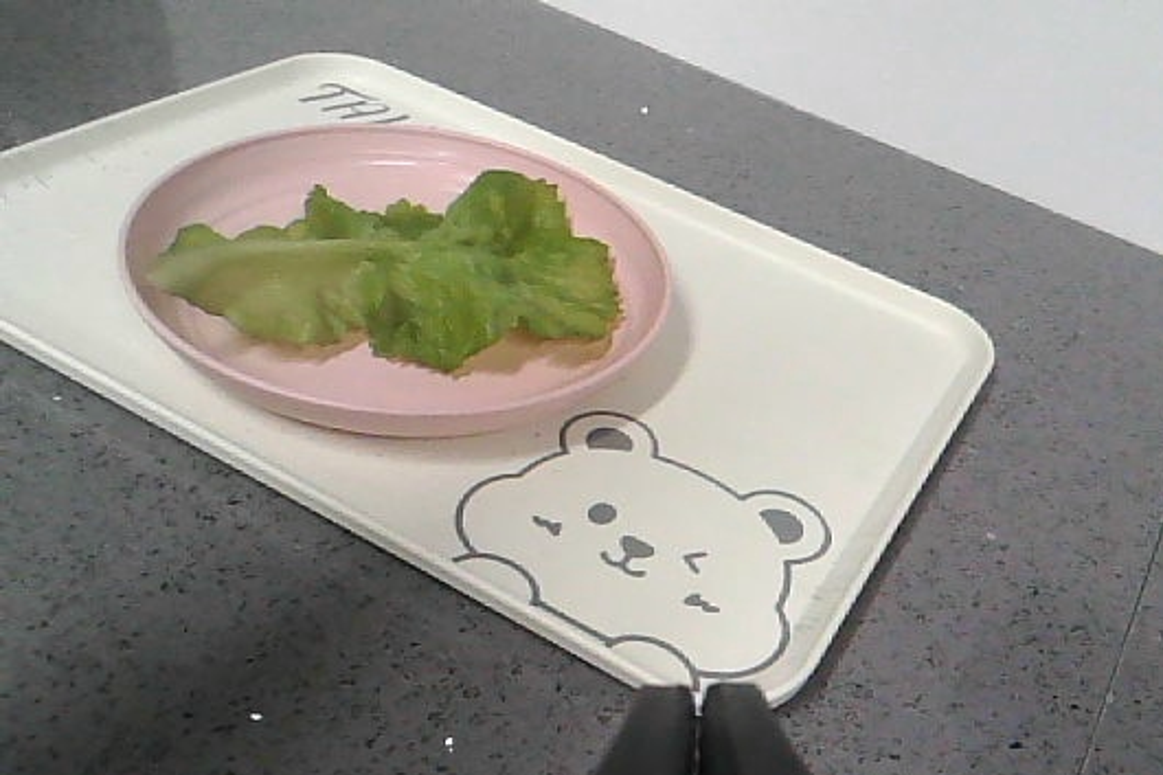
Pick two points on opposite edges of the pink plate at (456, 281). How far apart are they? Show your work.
Physical size ≈ 19.1 cm
Edges: (128, 281), (668, 281)
Size in the image = 668 - 128 = 540 px
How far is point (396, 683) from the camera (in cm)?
30.3
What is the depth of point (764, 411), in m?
0.427
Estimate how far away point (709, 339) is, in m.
0.456
